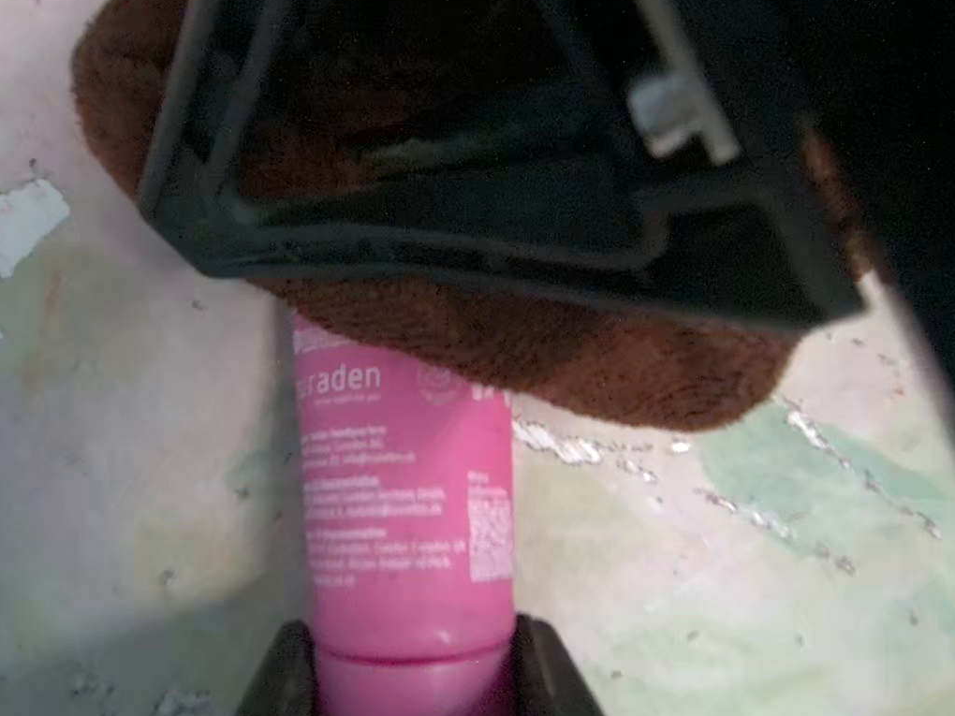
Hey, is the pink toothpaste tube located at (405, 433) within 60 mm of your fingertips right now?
yes
